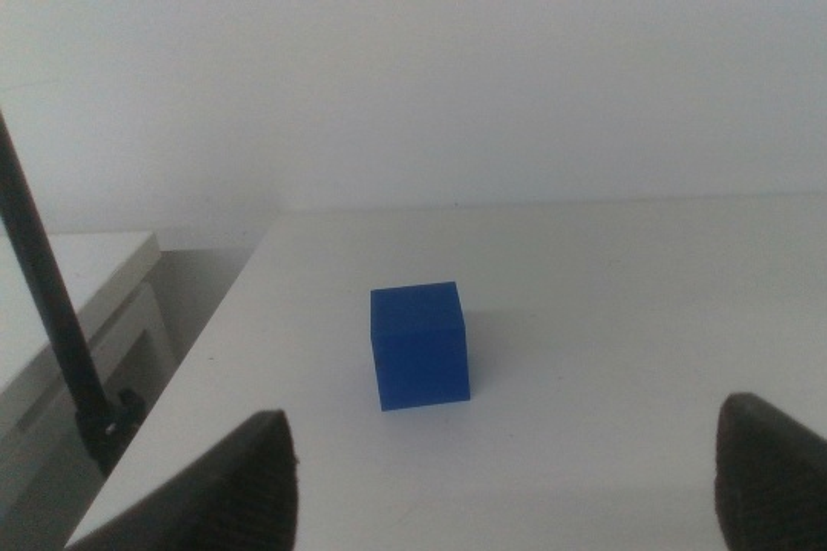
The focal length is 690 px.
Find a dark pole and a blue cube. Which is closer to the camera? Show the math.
Dark pole: at (54, 293), depth: about 43.3 cm
Blue cube: at (417, 346), depth: about 36.1 cm
Comparison: 36.1 < 43.3
Closer to the camera: blue cube
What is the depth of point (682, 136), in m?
0.604
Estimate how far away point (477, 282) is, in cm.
51.5
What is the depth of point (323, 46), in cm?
57.8
